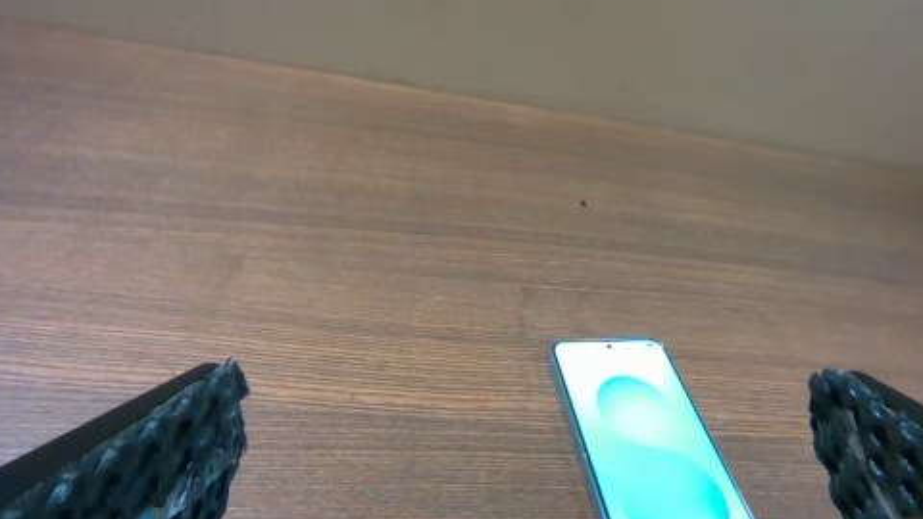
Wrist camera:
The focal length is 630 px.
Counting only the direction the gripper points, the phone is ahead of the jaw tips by 12.5 centimeters.
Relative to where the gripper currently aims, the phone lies 5.6 centimeters right and 17.6 centimeters down.
